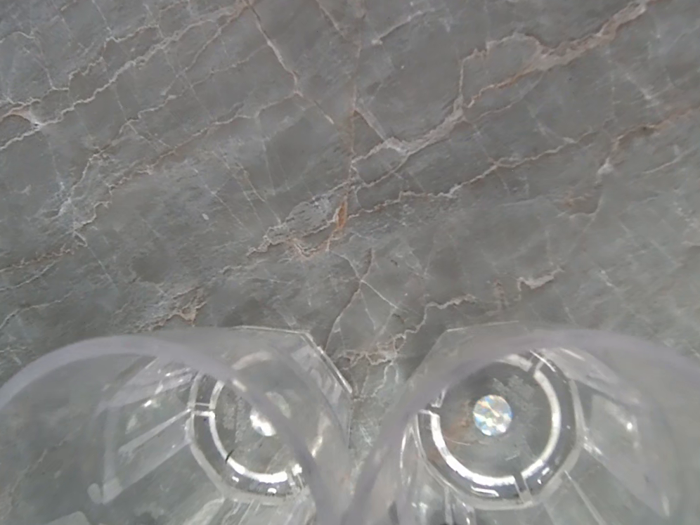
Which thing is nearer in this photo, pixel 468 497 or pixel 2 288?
pixel 468 497

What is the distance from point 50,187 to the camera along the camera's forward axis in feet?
0.64

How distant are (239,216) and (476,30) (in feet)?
0.35

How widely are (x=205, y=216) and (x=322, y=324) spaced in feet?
0.20

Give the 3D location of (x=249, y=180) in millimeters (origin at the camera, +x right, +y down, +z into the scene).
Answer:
(-38, -29, 183)

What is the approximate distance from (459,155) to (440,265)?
3.8 cm

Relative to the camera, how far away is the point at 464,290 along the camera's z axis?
0.563 feet

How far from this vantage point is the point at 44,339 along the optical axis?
0.20m

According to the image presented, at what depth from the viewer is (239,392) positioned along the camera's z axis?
0.17 m

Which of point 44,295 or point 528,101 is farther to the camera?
point 44,295

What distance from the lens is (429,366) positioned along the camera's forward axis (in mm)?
173

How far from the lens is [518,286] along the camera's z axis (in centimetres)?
16.9

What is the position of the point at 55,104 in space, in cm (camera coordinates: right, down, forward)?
(-11.5, -5.8, 19.3)

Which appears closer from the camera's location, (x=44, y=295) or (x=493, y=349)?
(x=493, y=349)

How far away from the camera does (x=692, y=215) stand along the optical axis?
16.0 cm

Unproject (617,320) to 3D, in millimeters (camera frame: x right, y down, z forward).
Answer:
(95, 20, 164)

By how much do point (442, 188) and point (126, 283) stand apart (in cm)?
12.7

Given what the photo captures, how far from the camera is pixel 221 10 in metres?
0.18

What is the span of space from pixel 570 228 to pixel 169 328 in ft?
0.51

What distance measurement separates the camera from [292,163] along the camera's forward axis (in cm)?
18.0

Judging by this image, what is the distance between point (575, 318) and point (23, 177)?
219 millimetres
